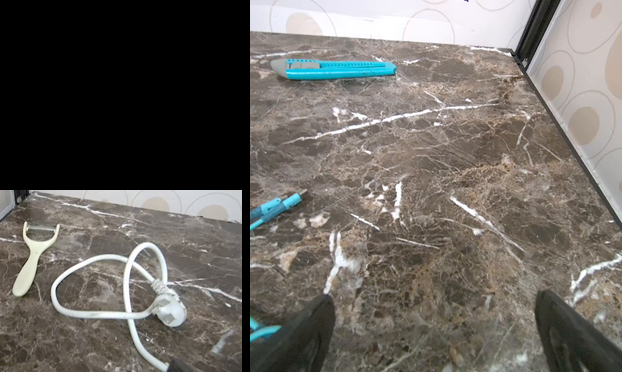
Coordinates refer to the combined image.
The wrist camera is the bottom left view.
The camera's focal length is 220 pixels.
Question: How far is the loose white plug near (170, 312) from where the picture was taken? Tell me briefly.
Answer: Somewhere near 0.268 meters.

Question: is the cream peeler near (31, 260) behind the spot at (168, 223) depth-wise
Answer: Nope

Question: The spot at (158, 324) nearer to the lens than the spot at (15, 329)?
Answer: Nope

